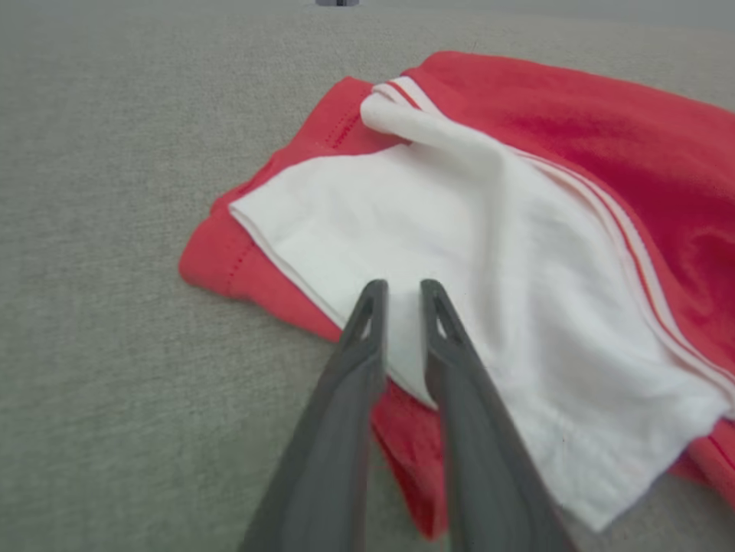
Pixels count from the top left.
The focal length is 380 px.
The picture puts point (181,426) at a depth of 105 millimetres.
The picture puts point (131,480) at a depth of 99 millimetres.
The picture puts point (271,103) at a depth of 176 millimetres.
